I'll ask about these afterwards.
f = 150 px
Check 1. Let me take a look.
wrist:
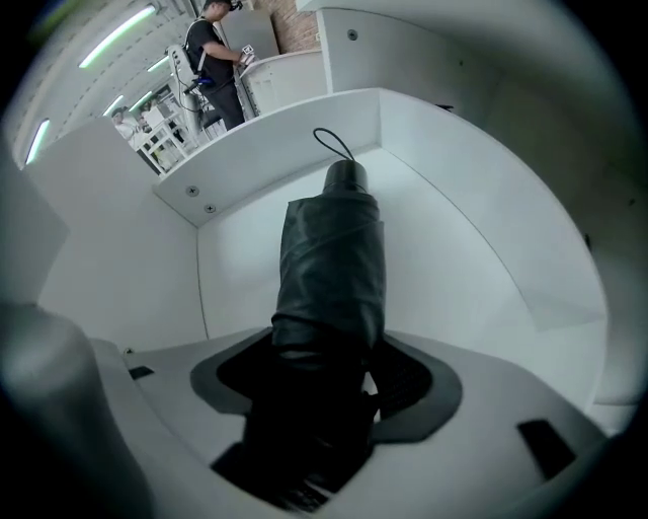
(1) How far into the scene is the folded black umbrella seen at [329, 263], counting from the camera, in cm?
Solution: 7.9 cm.
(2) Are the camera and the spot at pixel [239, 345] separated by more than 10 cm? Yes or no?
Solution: No.
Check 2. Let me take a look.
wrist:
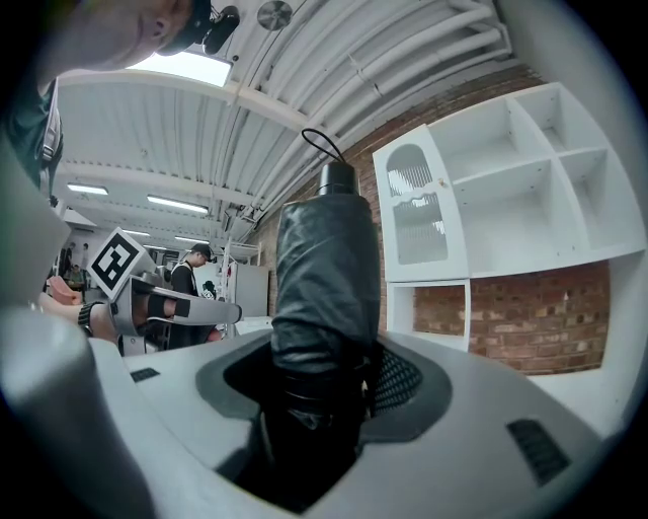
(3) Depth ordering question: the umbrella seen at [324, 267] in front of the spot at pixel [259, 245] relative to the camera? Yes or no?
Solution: Yes.
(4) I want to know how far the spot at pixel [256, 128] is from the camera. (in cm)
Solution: 135.8 cm.
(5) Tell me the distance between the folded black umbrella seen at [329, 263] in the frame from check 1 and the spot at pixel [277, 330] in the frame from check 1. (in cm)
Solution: 4.8 cm.
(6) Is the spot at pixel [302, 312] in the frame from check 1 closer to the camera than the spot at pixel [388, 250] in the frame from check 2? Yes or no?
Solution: Yes.
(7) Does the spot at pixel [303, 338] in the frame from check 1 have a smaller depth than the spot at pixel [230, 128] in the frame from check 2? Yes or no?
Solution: Yes.
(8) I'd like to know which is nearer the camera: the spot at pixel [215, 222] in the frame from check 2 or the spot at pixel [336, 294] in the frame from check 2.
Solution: The spot at pixel [336, 294] in the frame from check 2.
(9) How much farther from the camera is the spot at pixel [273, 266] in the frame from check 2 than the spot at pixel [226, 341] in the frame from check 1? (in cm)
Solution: 222.2 cm.
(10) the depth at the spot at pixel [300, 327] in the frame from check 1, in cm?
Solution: 7.3 cm.
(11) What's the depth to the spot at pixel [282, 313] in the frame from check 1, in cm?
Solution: 8.0 cm.
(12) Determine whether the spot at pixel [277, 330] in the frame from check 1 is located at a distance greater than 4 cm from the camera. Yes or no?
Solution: Yes.
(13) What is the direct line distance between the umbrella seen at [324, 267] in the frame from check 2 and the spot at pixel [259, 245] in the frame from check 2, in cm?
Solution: 300.3 cm.
